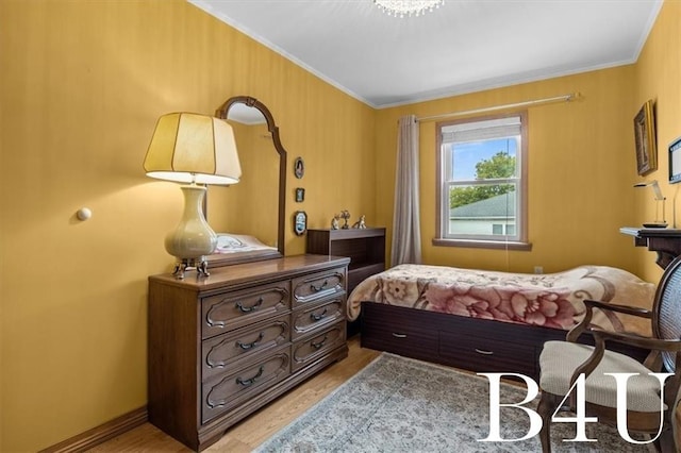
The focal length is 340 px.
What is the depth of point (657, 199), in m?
2.258
